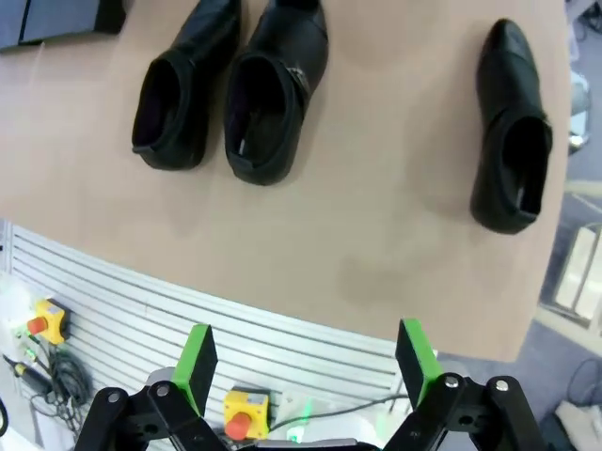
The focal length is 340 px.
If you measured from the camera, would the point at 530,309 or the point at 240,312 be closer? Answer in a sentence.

Out of the point at 530,309 and the point at 240,312, closest to the camera is the point at 530,309.

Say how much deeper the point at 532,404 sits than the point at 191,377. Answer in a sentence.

How much farther the point at 532,404 is than the point at 191,377 from the camera: 1123 mm.

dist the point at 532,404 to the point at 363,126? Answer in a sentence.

In the real scene, the point at 532,404 and the point at 363,126 are separated by 1638 mm, point to point.

